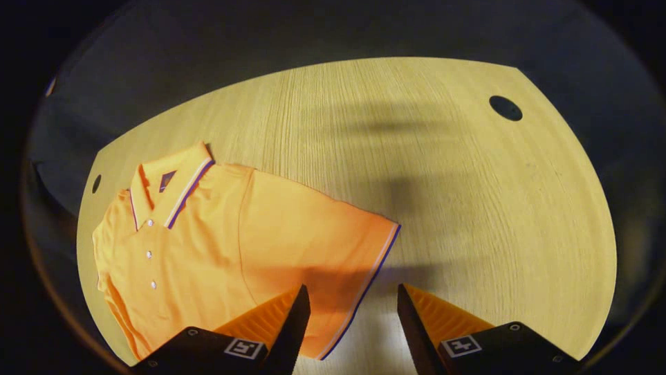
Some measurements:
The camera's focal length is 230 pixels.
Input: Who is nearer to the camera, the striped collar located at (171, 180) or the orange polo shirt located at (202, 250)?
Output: The orange polo shirt, by the look of it.
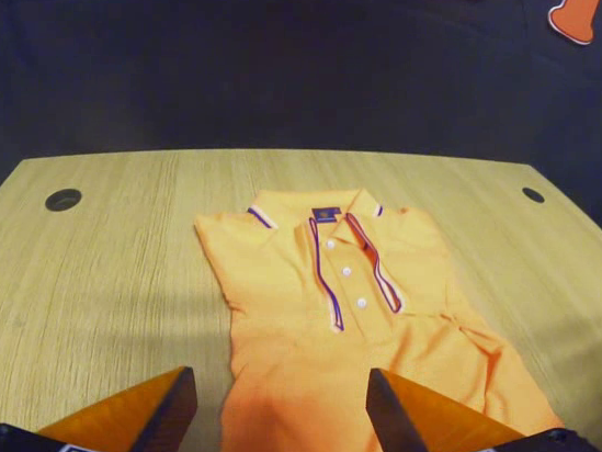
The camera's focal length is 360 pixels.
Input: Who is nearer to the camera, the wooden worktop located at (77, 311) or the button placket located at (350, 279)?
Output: The wooden worktop, by the look of it.
